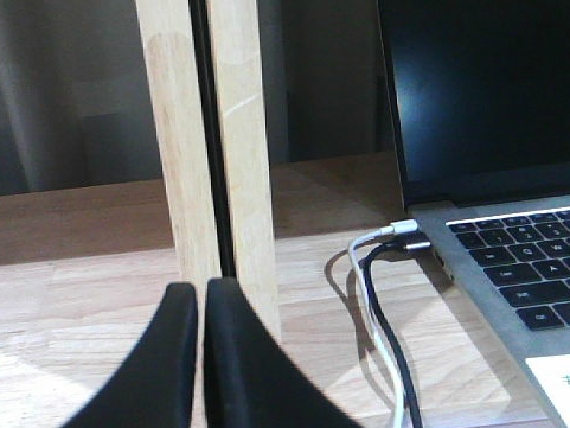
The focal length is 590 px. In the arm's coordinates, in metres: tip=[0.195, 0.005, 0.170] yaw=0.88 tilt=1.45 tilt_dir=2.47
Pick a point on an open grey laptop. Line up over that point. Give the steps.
Open grey laptop: at (499, 128)
Where the gripper would land: below the picture
Offset right in the picture ≈ 0.212 m
Offset up in the picture ≈ 0.307 m
Picture right, in the arm's axes = (cos(yaw), sin(yaw)) = (cos(0.88), sin(0.88)) = (0.637, 0.771)
Picture up, in the arm's axes = (-sin(yaw), cos(yaw)) = (-0.771, 0.637)
Move = offset right × picture right + offset up × picture up = 0.212 × (0.637, 0.771) + 0.307 × (-0.771, 0.637) = (-0.102, 0.359) m
Target = tip + move = (0.195, 0.005) + (-0.102, 0.359) = (0.093, 0.364) m
Distance to move = √((-0.102)² + 0.359²) = 0.373 m
Already lined up (within 0.02 m)? 0.373 ≥ 0.02, so no
